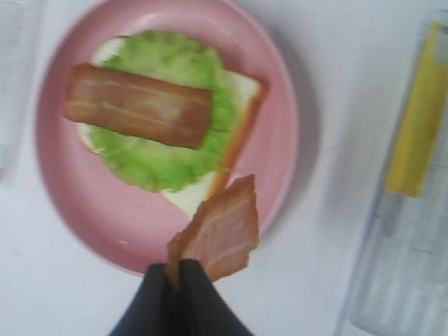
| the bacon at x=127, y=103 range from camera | 0.317 m |
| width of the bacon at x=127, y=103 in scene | 0.042 m |
